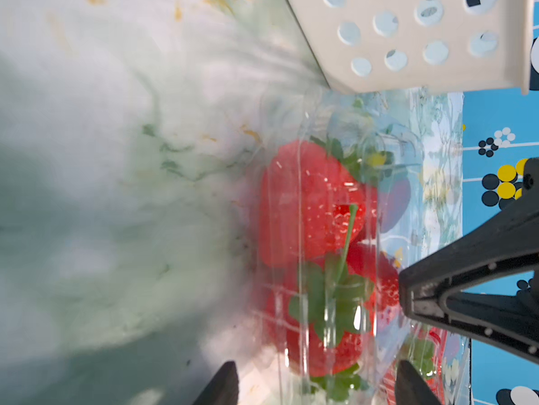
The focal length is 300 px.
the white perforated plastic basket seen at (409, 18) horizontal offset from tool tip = 36 millimeters right
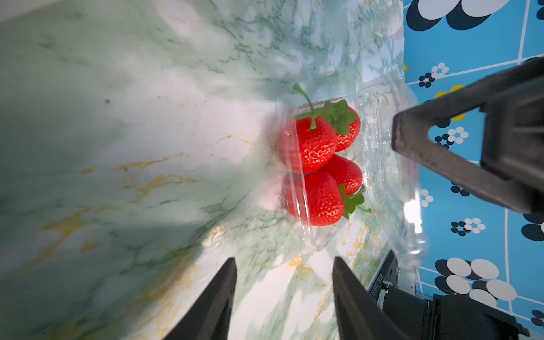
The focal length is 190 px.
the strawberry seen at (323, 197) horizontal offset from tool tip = 32 millimeters right
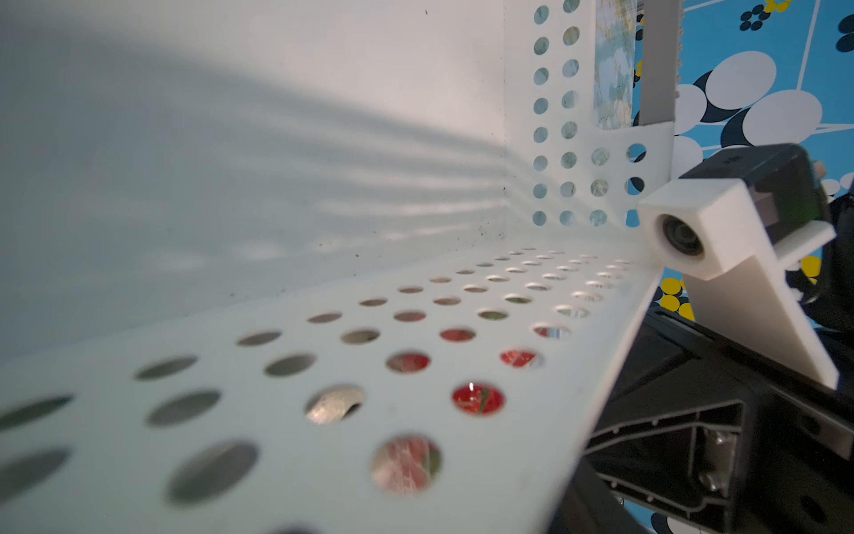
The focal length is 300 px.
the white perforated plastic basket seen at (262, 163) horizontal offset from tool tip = 58 millimeters left
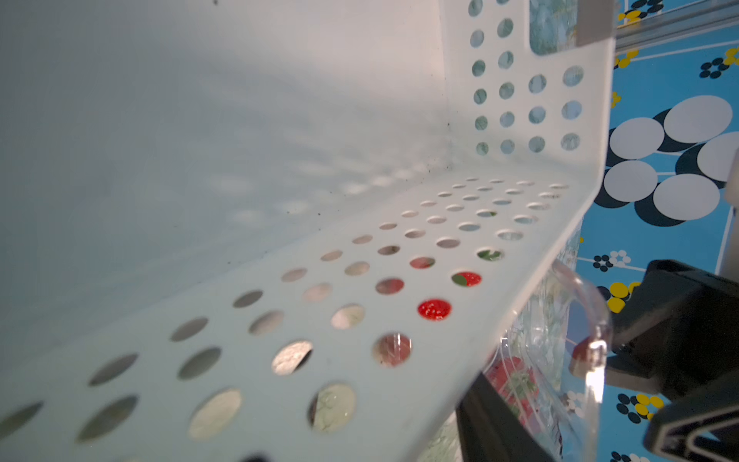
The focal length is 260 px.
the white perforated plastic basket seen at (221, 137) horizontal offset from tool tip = 55 millimeters left
